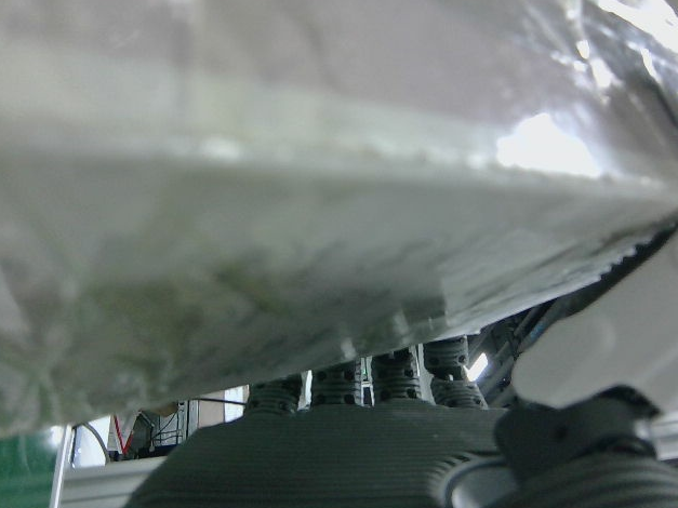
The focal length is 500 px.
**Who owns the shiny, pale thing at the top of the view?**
I can't tell from the photo who owns it.

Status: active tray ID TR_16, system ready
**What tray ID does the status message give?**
The status message gives the tray ID as TR_16.

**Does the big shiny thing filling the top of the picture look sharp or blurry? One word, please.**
Blurry

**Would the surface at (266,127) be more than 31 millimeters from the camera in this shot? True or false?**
true

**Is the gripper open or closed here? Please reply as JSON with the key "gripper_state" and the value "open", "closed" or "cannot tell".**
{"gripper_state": "cannot tell"}

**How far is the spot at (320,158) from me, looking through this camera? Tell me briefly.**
Close to 62 millimeters.

